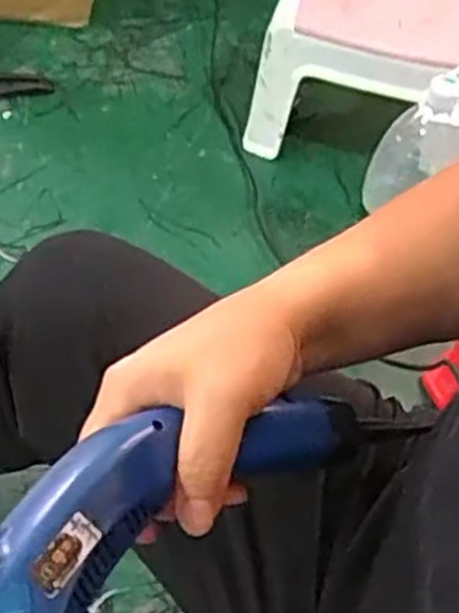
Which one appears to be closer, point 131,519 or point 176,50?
point 131,519

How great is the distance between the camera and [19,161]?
1.18 meters

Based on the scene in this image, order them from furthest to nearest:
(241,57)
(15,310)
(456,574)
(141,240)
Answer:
(241,57), (141,240), (15,310), (456,574)

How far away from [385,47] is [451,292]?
750 mm

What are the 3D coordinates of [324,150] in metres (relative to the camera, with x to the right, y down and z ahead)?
(0.135, -0.222, 1.211)

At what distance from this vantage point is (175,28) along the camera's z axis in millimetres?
1399

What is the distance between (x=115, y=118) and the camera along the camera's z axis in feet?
4.14

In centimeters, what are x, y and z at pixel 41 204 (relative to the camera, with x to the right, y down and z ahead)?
(-26.0, -14.0, 114.2)

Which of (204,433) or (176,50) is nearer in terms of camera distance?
(204,433)

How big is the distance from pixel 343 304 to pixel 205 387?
0.295ft

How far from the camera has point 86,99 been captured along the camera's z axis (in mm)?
1289

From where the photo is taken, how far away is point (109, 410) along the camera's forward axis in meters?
0.35

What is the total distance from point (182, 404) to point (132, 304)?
22.0 centimetres

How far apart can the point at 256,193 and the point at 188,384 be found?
2.830 feet

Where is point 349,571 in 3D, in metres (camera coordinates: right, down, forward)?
(0.060, 0.133, 0.405)

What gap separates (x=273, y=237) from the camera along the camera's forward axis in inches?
44.85

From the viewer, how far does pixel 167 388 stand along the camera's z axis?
341mm

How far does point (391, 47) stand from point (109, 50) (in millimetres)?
501

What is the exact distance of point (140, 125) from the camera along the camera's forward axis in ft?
4.13

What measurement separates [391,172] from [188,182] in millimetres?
354

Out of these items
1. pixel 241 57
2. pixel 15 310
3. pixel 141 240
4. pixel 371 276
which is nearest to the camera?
pixel 371 276

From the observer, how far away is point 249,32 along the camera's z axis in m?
1.39

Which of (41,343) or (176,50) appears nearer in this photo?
(41,343)
